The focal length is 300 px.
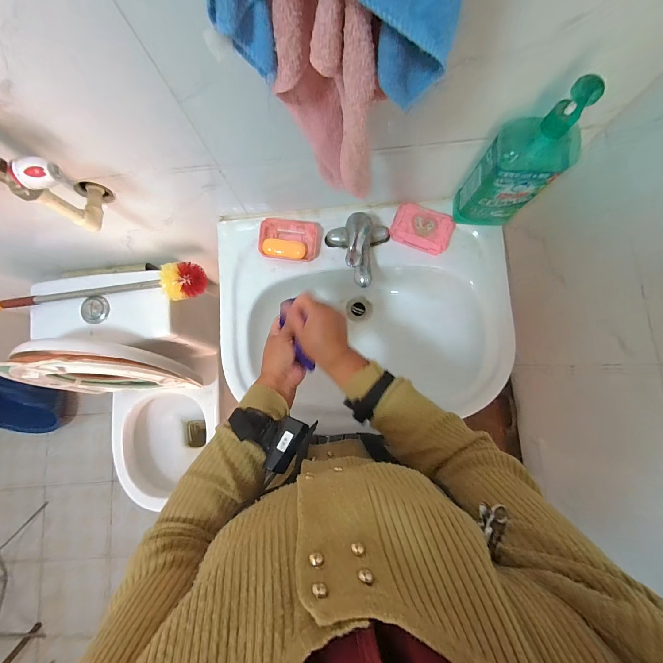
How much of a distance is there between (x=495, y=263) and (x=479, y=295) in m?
0.070

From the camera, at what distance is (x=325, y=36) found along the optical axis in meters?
0.212

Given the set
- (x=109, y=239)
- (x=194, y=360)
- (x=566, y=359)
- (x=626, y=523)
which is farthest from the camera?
(x=194, y=360)

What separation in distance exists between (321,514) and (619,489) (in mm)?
566

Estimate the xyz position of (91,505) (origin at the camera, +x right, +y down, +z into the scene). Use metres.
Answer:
(-1.206, 0.875, 1.529)

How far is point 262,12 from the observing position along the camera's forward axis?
23.0 centimetres

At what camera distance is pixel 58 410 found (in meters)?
1.404

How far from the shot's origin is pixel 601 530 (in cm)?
52.7

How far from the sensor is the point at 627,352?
1.563 feet

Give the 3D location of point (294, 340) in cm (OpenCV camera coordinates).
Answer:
(-5.6, 1.3, 46.0)

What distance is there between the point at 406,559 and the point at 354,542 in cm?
3.5

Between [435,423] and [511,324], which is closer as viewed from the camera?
[435,423]

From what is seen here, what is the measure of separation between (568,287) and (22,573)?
2.333 metres

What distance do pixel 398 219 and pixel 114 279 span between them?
76.5cm

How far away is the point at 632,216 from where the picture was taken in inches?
18.07

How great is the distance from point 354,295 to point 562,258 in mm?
432

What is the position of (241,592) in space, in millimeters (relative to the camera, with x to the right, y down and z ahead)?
(-55, 161, 187)

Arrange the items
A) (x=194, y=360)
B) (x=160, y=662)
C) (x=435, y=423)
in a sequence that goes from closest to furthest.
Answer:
(x=160, y=662), (x=435, y=423), (x=194, y=360)

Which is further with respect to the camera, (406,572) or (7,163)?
(7,163)

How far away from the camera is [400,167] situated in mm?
526

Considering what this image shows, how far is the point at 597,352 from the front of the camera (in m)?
0.533

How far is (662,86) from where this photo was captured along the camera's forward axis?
0.399 metres

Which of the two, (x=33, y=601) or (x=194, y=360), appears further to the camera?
(x=33, y=601)
